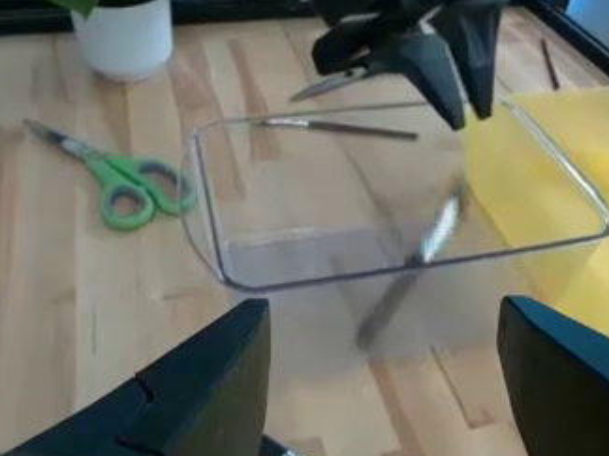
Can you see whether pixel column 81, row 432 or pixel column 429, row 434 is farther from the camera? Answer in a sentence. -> Pixel column 429, row 434 lies farther out.
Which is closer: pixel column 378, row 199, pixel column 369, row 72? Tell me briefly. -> Pixel column 378, row 199.
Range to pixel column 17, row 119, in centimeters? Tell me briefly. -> Roughly 57.6 centimetres.
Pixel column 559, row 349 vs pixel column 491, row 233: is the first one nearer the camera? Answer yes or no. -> yes
